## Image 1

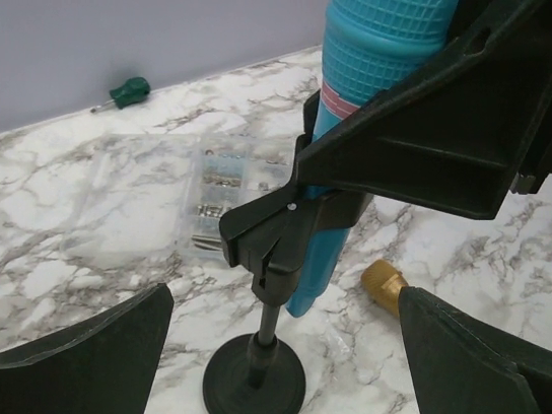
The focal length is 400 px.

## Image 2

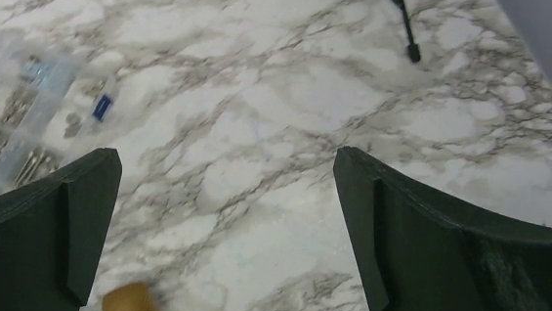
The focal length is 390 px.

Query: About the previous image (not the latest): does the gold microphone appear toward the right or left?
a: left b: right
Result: b
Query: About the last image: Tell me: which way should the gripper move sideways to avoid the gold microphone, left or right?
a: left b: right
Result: b
